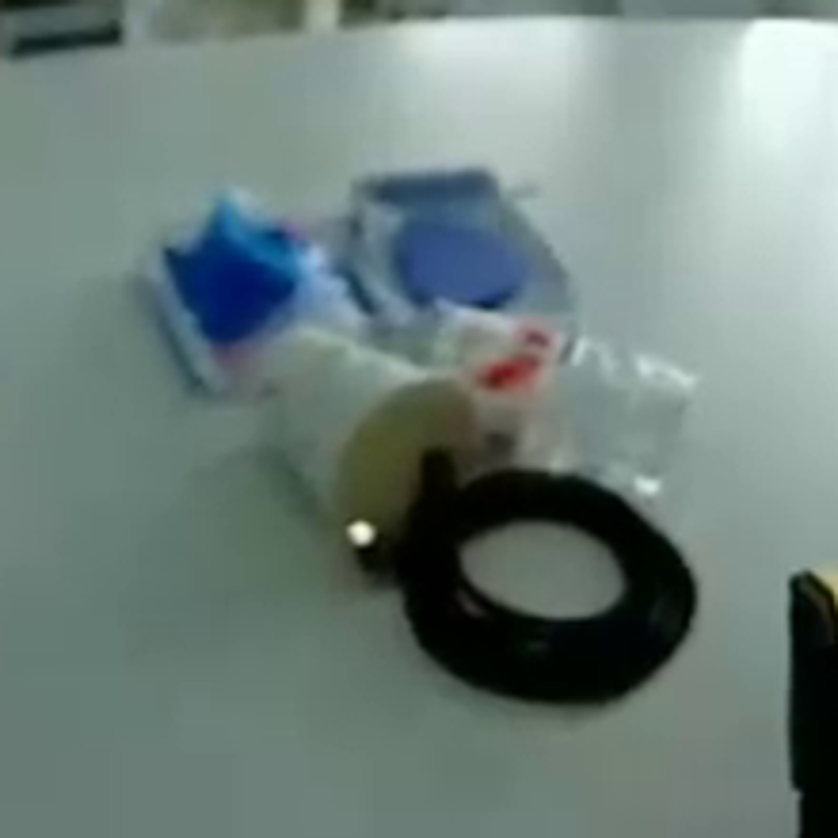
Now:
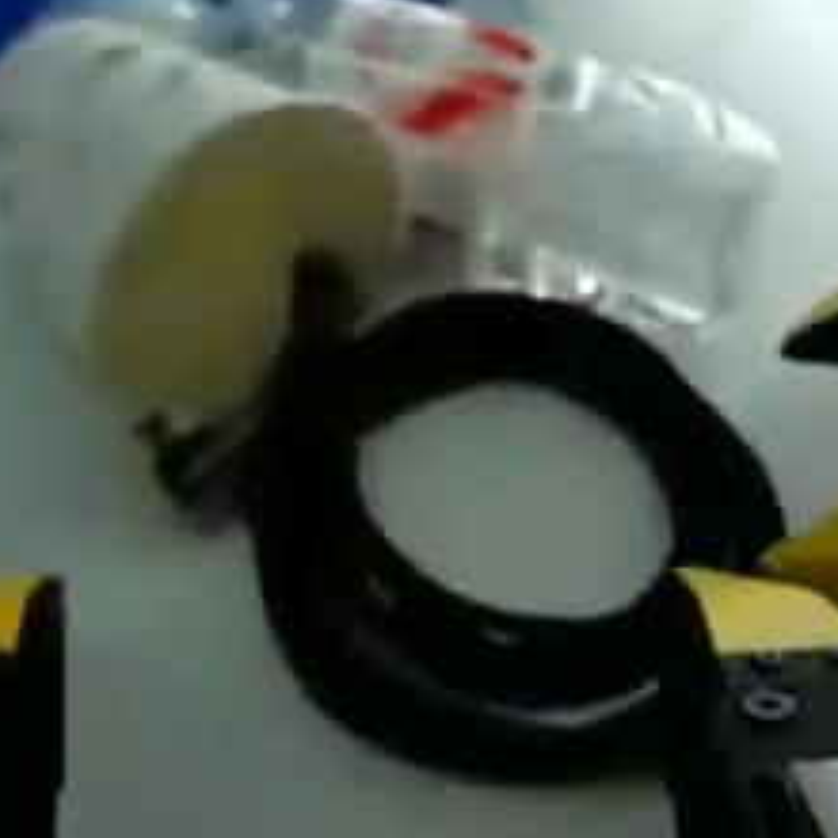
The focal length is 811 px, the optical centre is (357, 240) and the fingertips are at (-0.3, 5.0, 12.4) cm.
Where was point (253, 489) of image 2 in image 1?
[403, 567]
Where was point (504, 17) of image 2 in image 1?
[546, 310]
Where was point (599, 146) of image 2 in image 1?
[585, 388]
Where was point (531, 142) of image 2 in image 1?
[548, 390]
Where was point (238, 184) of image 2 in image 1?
[398, 418]
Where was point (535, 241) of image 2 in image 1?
[554, 443]
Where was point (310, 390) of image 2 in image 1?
[432, 515]
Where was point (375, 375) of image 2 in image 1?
[467, 508]
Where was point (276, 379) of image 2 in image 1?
[414, 511]
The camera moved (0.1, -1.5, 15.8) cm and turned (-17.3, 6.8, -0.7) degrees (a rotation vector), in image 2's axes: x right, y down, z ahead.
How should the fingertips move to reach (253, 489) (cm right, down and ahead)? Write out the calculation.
Same point in image 1: (403, 567)
Lens distortion: too large to triangulate
Estimated depth ≈ 14.3 cm
Right of the camera ≈ -1.9 cm
Down from the camera ≈ 4.6 cm
Offset = (right, down, depth) − fingertips = (-1.9, 4.6, 14.3) − (-0.3, 5.0, 12.4) = (-1.6, -0.4, 1.9) cm
Between the fingers? no
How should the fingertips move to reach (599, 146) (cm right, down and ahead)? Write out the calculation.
Same point in image 1: (585, 388)
Lens distortion: small
Corrected for the turn = (585, 388) rotated by (17.3, -6.8, 0.7) degrees = (482, 142)
Shift in x = 482 − 599 = -117 px
Pixels from centre = 482 − 357 = 125 px
Depth = (focal length × move right − pixels from centre × move ahead) / shift = (811 × 0.1 − 125 × 15.8) / (-117) = (81.1 − 1975) / (-117) = -1893.9 / (-117) = 16.2 cm
Right of the camera ≈ 5.0 cm
Down from the camera ≈ -1.9 cm
Offset = (right, down, depth) − fingertips = (5.0, -1.9, 16.2) − (-0.3, 5.0, 12.4) = (5.3, -6.9, 3.8) cm
Between the fingers? no
